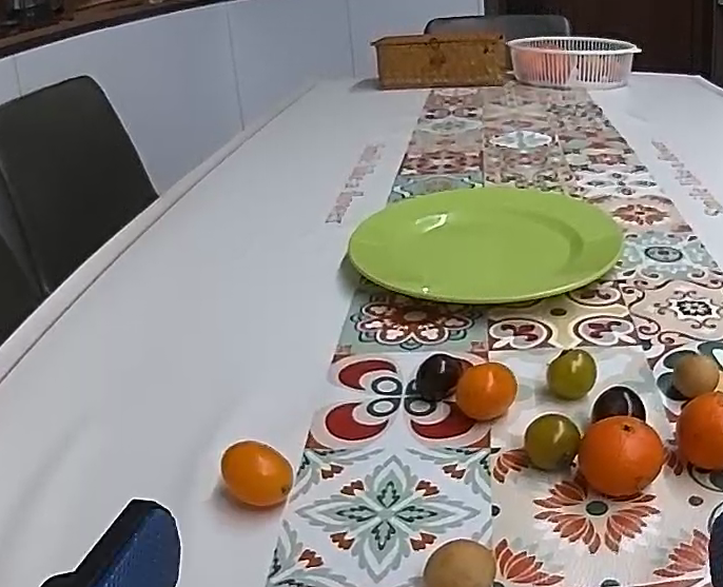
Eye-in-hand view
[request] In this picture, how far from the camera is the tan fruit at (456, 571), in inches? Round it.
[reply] about 9 inches
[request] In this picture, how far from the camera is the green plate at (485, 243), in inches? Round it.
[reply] about 21 inches
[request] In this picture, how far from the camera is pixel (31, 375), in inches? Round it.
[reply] about 18 inches
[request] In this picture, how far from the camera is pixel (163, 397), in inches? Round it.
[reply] about 16 inches
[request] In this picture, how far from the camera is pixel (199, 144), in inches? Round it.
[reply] about 76 inches
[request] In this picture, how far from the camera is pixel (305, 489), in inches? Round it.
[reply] about 12 inches
